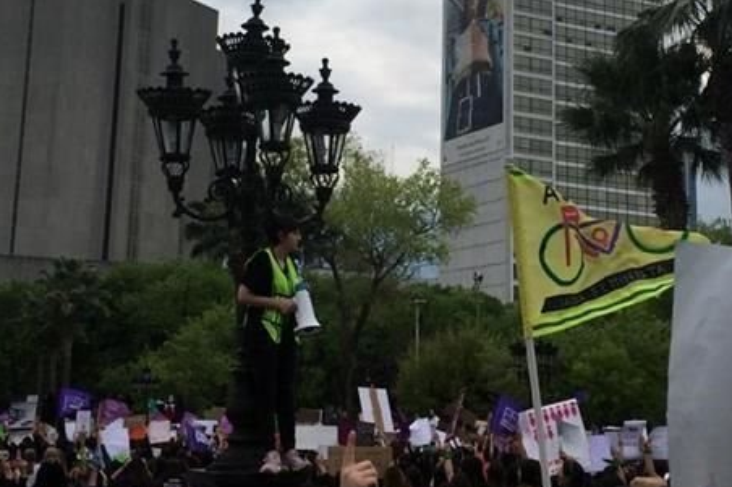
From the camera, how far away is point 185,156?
10170 millimetres

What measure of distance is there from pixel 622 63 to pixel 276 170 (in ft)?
54.1

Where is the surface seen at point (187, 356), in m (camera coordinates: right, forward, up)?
(-8.05, 53.02, -5.07)

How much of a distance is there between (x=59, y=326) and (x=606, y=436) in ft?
152

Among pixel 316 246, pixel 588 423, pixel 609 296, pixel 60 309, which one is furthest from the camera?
pixel 60 309

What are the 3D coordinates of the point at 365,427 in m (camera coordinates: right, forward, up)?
(-0.01, 22.72, -3.54)

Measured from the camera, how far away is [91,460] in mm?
20695

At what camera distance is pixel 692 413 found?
2.04 meters

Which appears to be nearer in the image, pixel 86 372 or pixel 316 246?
pixel 316 246

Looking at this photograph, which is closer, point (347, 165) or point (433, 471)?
point (433, 471)

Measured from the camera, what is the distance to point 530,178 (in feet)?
19.6

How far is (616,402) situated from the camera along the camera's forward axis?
3567 cm

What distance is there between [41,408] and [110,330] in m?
12.8

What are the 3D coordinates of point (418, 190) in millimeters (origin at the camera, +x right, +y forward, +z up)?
(2114, 46740, 2157)

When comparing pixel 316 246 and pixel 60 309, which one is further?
pixel 60 309

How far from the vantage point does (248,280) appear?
8.15 metres

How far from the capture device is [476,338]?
144 ft

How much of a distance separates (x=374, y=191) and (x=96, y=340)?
25.4 metres

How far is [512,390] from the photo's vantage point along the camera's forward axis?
3907cm

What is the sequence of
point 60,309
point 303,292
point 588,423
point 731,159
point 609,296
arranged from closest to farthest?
1. point 609,296
2. point 303,292
3. point 731,159
4. point 588,423
5. point 60,309

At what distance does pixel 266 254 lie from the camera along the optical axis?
812 cm

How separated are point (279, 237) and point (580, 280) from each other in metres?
2.92

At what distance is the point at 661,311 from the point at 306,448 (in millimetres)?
26861
